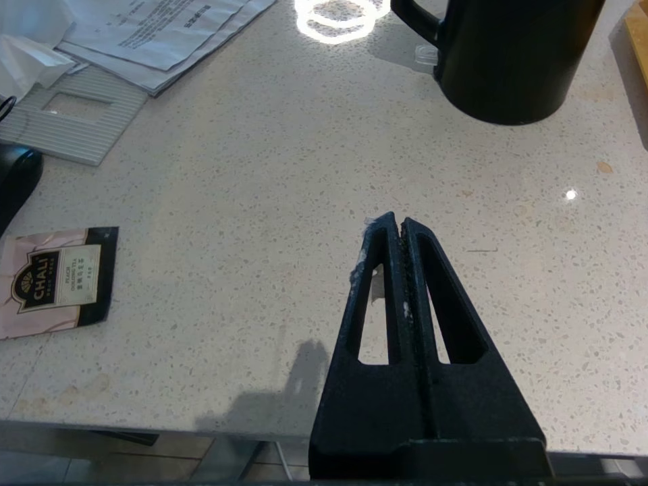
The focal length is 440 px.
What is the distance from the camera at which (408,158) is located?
403mm

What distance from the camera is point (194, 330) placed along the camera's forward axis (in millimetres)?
338

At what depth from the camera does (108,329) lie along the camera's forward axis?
346mm

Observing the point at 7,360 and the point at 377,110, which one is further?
the point at 377,110

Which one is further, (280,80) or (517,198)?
(280,80)

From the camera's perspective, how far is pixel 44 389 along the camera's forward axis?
328 millimetres

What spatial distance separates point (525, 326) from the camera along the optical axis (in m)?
0.312

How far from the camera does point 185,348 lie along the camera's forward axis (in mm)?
332

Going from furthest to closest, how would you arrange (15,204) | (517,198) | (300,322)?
(15,204) > (517,198) > (300,322)

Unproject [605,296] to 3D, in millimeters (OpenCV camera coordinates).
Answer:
(219, 42, 317)

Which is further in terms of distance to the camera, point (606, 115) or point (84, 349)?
point (606, 115)

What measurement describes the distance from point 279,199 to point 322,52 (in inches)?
8.18

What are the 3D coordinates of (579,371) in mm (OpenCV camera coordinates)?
(183, 92, 292)

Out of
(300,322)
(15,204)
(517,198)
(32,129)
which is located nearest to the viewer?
(300,322)

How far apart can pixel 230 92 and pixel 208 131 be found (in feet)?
0.190

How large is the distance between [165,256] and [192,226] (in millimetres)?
34

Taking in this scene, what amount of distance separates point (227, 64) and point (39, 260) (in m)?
0.277

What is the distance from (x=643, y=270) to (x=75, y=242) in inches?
18.74

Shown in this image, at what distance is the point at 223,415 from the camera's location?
30.5 cm

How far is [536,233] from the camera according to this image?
350mm

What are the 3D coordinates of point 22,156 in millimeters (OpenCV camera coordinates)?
(-281, -81, 421)

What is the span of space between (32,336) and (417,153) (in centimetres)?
35.8

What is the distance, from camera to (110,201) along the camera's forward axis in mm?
410
